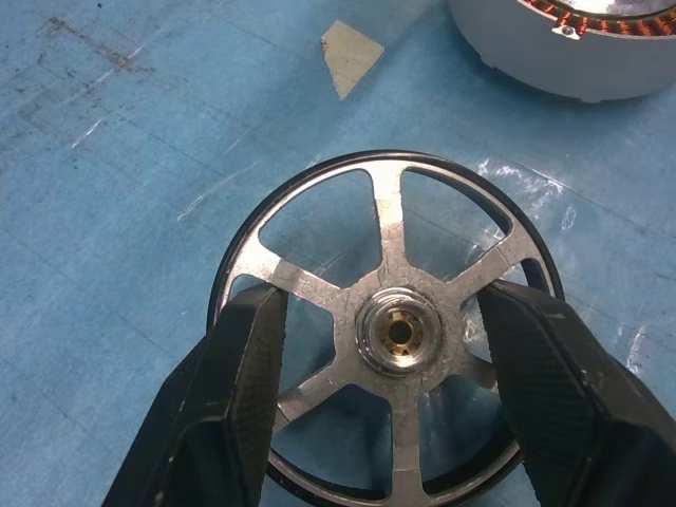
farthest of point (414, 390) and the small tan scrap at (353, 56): The small tan scrap at (353, 56)
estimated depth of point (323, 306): 95 mm
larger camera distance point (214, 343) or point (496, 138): Point (496, 138)
